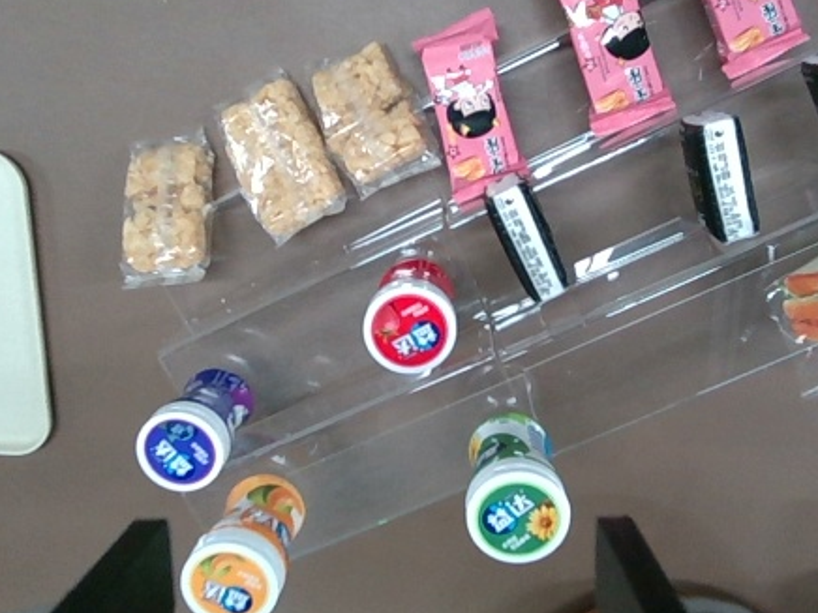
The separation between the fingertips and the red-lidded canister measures 271 mm.
